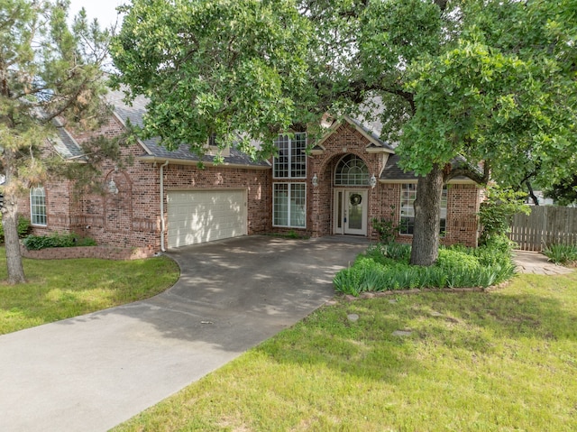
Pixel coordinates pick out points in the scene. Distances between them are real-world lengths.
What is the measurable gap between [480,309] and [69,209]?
1460 centimetres

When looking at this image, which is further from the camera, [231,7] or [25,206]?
[25,206]

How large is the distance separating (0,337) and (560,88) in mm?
10005

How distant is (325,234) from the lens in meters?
17.9

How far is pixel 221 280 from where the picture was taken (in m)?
10.3

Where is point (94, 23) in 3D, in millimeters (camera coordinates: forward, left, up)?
(9031, 4558, 4505)

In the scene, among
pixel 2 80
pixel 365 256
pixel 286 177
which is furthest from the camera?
pixel 286 177

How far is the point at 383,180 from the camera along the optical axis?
51.4 feet

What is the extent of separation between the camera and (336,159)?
1773cm

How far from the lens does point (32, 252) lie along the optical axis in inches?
540

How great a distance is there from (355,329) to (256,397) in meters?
2.66

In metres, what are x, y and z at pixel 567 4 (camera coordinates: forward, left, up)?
(5.54, -4.01, 3.03)

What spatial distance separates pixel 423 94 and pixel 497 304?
4978 millimetres

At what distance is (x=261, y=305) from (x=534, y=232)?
12129 mm

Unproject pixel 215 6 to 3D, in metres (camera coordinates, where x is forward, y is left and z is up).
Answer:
(7.03, 1.32, 3.82)

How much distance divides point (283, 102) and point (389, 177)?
29.4 feet

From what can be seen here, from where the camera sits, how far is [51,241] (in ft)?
46.7

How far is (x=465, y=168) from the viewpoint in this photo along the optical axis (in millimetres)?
10078

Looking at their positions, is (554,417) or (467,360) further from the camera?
(467,360)

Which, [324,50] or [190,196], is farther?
[190,196]

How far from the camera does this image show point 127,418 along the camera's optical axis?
429 centimetres

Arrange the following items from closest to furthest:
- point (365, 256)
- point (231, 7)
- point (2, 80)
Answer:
point (231, 7)
point (2, 80)
point (365, 256)

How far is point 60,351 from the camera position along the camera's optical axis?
603cm
